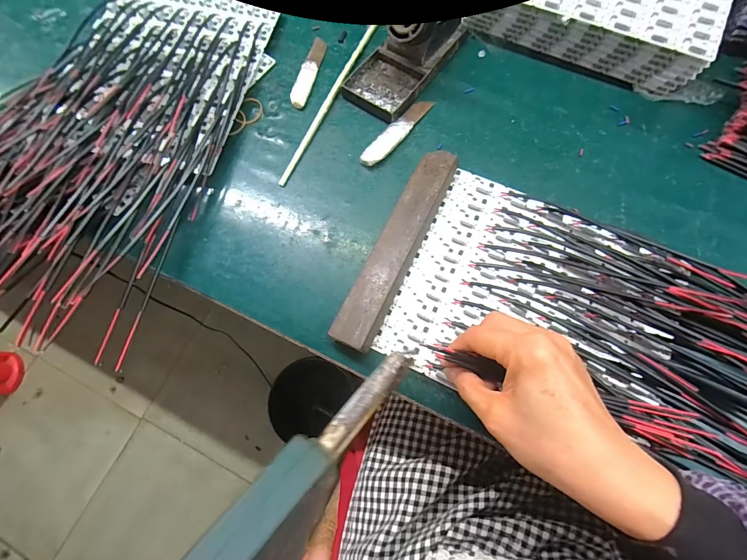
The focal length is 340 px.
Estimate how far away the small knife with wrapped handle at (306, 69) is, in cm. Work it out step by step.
Edge pixels: (322, 39), (294, 107)
Physical size ~ 8.4 cm
Size in pixels = sqrt((322 - 294)**2 + (107 - 39)**2) = 74 px
Depth = focal length * physical size / size in pixels = 340 * 8.4 / 74 = 38.6 cm
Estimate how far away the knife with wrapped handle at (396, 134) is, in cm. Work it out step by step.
Edge pixels: (363, 165), (427, 101)
Physical size ~ 9.4 cm
Size in pixels = sqrt((427 - 363)**2 + (165 - 101)**2) = 91 px
Depth = focal length * physical size / size in pixels = 340 * 9.4 / 91 = 35.1 cm
